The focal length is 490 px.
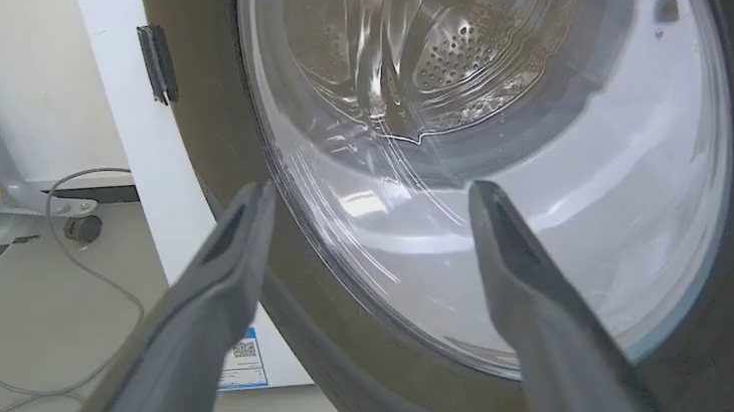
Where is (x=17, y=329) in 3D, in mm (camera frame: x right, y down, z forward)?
(-577, 203, 829)

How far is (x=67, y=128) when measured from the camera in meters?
1.02

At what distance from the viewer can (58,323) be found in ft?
2.72

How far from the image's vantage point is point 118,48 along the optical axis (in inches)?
15.82

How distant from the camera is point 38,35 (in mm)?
911

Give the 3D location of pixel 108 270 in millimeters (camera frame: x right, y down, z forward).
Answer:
(-480, 120, 929)

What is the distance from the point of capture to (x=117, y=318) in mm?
826

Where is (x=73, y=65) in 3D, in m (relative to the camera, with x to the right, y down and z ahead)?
(-0.573, -0.273, 0.946)

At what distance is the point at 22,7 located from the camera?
880 mm

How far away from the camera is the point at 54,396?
71.1 centimetres

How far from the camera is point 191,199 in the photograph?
0.49 metres

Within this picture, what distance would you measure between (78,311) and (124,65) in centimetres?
59.7

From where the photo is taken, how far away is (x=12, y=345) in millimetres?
800
